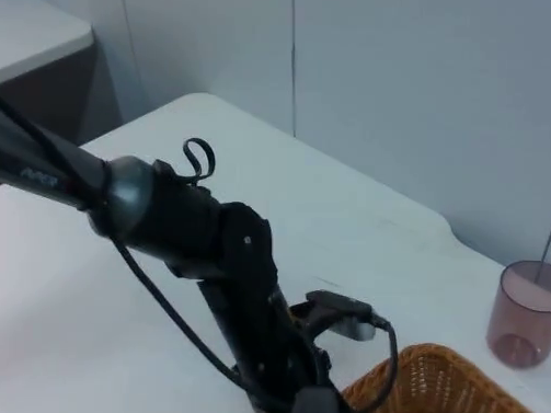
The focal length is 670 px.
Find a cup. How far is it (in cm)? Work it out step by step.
Position in the image: (528, 313)
Edges: (502, 361), (548, 264)
Size in the image = √((548 − 502)² + (361 − 264)²) = 107 px
Real size ≈ 11.0 cm
Distance = focal length × real size ÷ size in the image = 670 × 11.0 ÷ 107 = 68.9 cm
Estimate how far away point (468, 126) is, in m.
0.78
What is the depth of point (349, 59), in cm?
86.1
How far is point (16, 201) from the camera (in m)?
0.92
